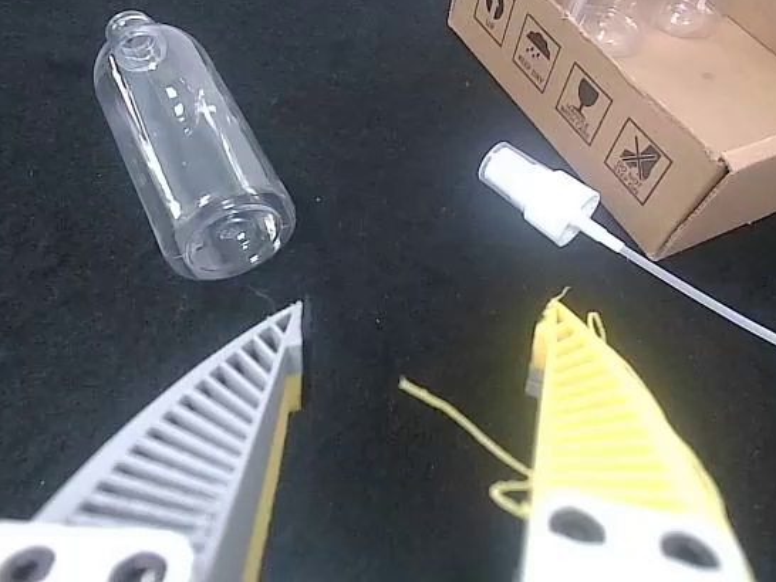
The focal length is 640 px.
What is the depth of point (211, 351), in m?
0.199
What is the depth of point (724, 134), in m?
0.285
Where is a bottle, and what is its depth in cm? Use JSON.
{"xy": [192, 162], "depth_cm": 20.1}
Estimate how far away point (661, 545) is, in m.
0.073
